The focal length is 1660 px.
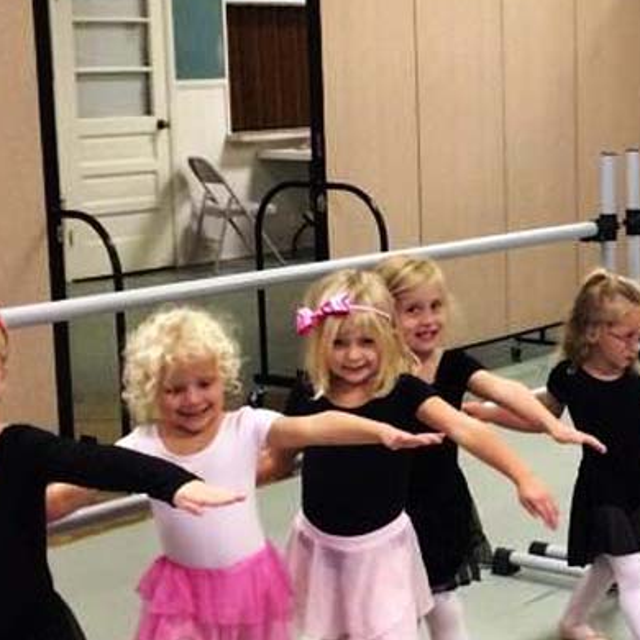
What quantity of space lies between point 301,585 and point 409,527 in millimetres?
220

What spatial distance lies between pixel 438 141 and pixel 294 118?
16.2 ft

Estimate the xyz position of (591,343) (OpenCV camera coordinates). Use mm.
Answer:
(590, 51, 3589)

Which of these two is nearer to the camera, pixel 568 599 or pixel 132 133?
pixel 568 599

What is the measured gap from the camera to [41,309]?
11.1 ft

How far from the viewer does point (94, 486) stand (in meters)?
2.33

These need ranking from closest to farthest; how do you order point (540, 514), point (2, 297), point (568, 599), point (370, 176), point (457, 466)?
point (540, 514)
point (457, 466)
point (568, 599)
point (2, 297)
point (370, 176)

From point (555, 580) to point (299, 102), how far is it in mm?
8012

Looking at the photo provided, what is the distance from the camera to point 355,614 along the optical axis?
2.90 meters

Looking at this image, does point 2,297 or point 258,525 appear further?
point 2,297

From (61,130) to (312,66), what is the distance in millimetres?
4105

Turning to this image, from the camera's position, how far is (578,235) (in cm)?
450

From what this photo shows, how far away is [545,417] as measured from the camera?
3.02 meters

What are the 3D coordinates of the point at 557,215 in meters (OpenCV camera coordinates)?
(1.12, -0.49, 7.82)

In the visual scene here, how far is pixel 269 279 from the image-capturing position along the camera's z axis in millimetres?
3979

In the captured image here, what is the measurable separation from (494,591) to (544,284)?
11.8 feet

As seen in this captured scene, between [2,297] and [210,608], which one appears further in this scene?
[2,297]

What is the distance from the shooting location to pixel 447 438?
2855 millimetres

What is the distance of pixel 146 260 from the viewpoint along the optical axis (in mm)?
11087

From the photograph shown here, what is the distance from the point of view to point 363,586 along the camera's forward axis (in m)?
2.91

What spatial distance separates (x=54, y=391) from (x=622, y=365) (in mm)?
2647

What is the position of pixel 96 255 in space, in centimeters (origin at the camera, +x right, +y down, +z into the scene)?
(-141, -41, 1068)

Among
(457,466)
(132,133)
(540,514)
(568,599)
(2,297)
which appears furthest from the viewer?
(132,133)
